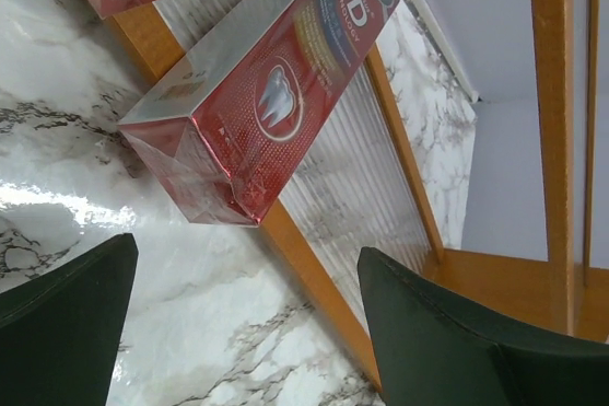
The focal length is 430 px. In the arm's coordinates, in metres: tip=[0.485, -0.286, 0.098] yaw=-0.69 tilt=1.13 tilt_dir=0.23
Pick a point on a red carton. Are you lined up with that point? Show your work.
Red carton: at (229, 124)
Where the gripper would land if lowered vertically: (117, 239)
Offset right in the picture ≈ 0.002 m
Offset up in the picture ≈ 0.047 m
Picture right, in the arm's axes = (cos(yaw), sin(yaw)) = (cos(-0.69), sin(-0.69)) = (0.771, -0.637)
Picture up, in the arm's axes = (-sin(yaw), cos(yaw)) = (0.637, 0.771)
Move = offset right · picture right + offset up · picture up = 0.002 · (0.771, -0.637) + 0.047 · (0.637, 0.771) = (0.031, 0.035) m
Target = tip + move = (0.485, -0.286) + (0.031, 0.035) = (0.516, -0.251) m
Length of the move = √(0.031² + 0.035²) = 0.047 m
Lined up (within 0.02 m)? 0.047 ≥ 0.02, so no
